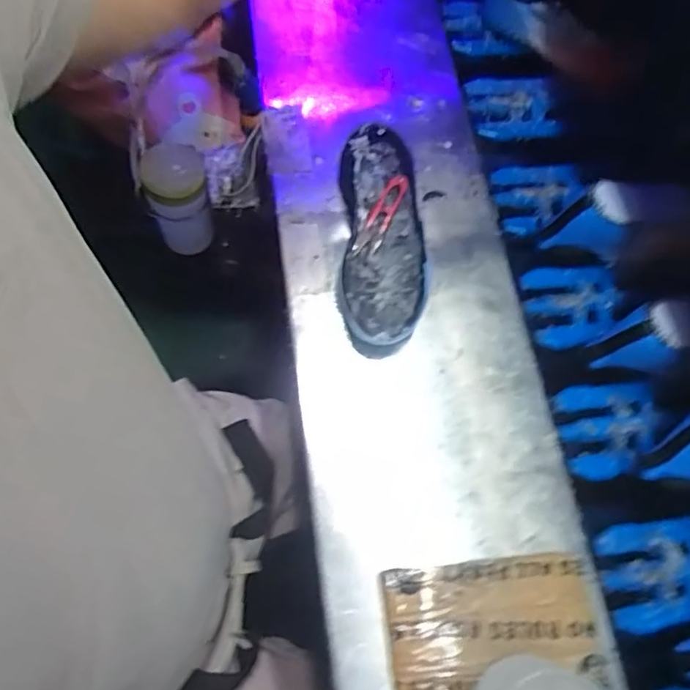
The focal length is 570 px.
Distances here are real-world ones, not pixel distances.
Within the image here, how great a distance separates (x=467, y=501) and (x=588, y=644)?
149 millimetres

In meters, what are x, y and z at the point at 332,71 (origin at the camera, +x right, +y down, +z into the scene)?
(-0.016, -0.339, 0.712)

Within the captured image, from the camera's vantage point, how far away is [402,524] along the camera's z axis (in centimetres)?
52.1

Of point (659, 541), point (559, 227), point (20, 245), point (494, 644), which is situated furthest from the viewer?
point (559, 227)

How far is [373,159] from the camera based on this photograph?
2.069 feet

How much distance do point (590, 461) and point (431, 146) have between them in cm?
39.4

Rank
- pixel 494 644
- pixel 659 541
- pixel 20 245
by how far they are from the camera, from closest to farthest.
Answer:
pixel 20 245, pixel 494 644, pixel 659 541

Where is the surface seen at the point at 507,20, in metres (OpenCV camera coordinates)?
(0.222, -0.443, 0.785)

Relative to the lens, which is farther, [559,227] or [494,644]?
[559,227]

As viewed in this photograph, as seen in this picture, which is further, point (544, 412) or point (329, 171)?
point (329, 171)

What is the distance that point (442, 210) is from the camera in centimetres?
64.7

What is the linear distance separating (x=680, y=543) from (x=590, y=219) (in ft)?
1.114

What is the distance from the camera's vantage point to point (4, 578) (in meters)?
0.290

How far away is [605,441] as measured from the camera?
0.600 meters

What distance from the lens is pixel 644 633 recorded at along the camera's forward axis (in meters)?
0.539

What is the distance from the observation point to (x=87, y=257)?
36.0 centimetres

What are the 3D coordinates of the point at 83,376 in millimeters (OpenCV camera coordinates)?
(-152, 18, 335)

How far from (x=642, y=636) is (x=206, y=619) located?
0.408 metres

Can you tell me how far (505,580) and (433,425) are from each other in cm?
14.8

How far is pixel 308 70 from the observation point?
0.707m

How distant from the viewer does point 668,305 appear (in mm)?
570
